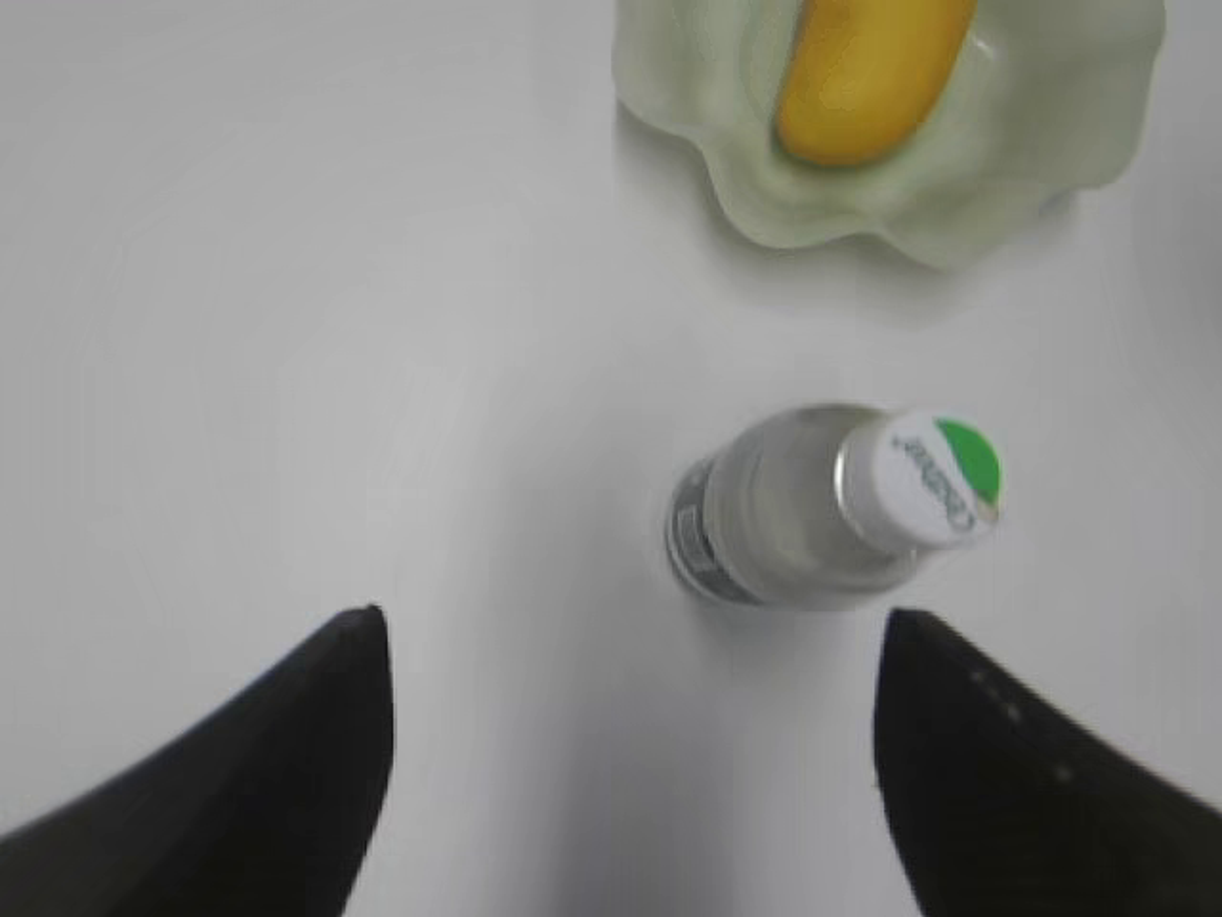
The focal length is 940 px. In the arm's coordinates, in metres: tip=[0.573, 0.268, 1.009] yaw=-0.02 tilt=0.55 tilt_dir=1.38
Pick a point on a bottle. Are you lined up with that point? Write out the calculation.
Bottle: at (829, 501)
Spot straight below the gripper: (556, 628)
Offset right in the image ~ 0.059 m
Offset up in the image ~ 0.035 m
Image right, in the arm's axes = (cos(yaw), sin(yaw)) = (cos(-0.02), sin(-0.02)) = (1.000, -0.020)
Image up, in the arm's axes = (-sin(yaw), cos(yaw)) = (0.020, 1.000)
Move = offset right * image right + offset up * image up = 0.059 * (1.000, -0.020) + 0.035 * (0.020, 1.000) = (0.060, 0.034) m
Goal = tip + move = (0.573, 0.268) + (0.060, 0.034) = (0.633, 0.302) m
Length of the move = sqrt(0.060**2 + 0.034**2) = 0.069 m
Lined up (within 0.02 m)? 0.069 >= 0.02, so no
